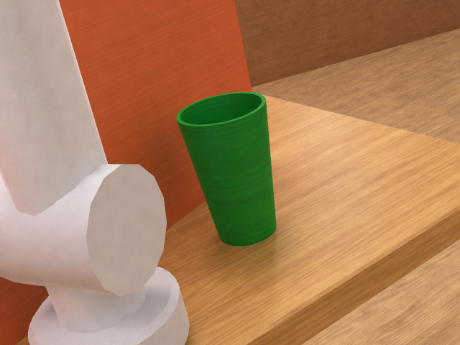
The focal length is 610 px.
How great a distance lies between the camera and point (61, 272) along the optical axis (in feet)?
1.06

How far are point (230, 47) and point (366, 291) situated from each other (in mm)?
258

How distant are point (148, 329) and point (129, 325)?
0.041 feet

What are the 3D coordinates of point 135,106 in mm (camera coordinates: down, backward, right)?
(-52, -477, -74)

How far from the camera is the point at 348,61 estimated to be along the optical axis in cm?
339.2

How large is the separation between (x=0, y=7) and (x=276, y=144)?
0.40 m

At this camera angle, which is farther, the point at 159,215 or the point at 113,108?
the point at 113,108

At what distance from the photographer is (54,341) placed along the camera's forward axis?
35.3 centimetres

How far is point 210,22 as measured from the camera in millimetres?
534

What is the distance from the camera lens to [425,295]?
1486 millimetres

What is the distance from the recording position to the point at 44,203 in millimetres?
318

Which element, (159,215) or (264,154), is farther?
(264,154)

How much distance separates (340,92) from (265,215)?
257.5 centimetres

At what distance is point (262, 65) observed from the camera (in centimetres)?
329.2

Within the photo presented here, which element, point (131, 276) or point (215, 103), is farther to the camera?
point (215, 103)

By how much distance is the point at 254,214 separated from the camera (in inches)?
18.09

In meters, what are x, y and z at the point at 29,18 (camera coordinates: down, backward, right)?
(-0.073, -0.287, -0.095)

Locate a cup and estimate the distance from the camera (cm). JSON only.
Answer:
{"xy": [233, 163], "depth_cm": 43.5}
